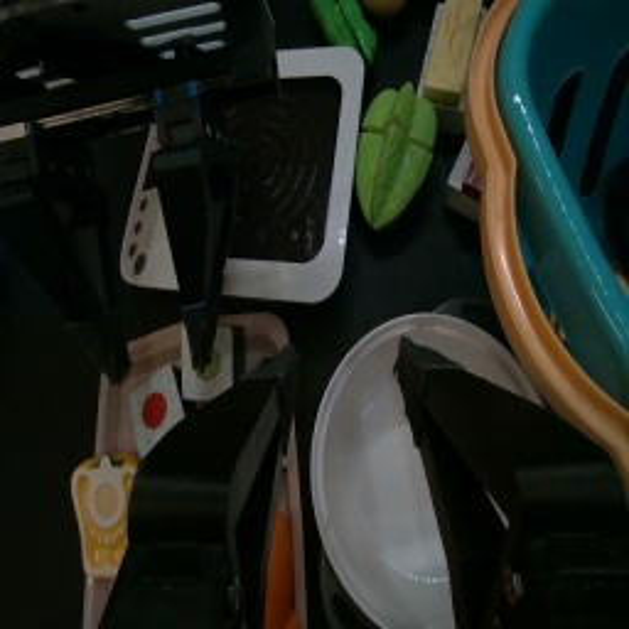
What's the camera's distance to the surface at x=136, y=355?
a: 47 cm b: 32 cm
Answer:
b
